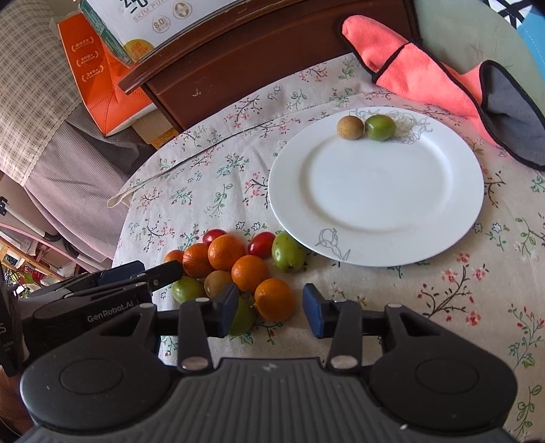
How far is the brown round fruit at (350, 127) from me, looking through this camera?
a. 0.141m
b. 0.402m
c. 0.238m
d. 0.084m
c
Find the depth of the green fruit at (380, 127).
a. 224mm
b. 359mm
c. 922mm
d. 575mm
a
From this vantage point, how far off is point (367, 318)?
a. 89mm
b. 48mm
a
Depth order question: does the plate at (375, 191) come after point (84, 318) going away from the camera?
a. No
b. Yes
b
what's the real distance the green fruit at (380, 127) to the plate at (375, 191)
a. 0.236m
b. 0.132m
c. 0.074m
c
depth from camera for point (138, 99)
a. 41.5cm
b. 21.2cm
a
